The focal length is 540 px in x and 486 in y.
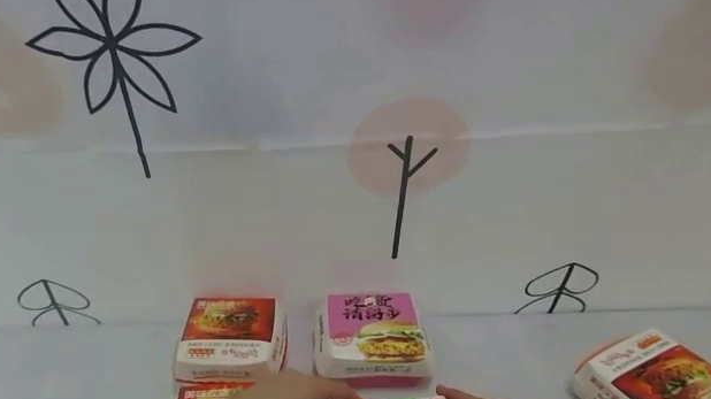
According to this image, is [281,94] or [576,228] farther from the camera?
[576,228]

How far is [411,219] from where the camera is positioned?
23.34 inches

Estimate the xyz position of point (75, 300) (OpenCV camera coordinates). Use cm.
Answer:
(-35.1, 14.0, 63.5)

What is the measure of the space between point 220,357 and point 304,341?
0.419 feet

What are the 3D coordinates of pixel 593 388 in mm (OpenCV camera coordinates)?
(239, 214, 560)

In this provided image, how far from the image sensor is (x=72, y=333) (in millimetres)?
655

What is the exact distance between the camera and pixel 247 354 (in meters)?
0.551

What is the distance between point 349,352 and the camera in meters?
0.561

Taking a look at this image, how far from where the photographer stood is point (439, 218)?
0.599m

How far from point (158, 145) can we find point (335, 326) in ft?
0.939

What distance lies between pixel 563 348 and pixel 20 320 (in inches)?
27.03

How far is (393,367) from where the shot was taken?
565 mm

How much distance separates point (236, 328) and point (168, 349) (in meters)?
0.131

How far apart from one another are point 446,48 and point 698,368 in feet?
1.367

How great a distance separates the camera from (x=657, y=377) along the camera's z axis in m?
0.536

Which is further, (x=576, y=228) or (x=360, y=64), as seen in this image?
(x=576, y=228)

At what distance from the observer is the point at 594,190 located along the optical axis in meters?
0.587

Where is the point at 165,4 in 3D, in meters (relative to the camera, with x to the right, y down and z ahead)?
(-0.152, -0.172, 0.432)

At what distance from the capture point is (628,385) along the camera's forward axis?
0.533 meters

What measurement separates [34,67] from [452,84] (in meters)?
0.365
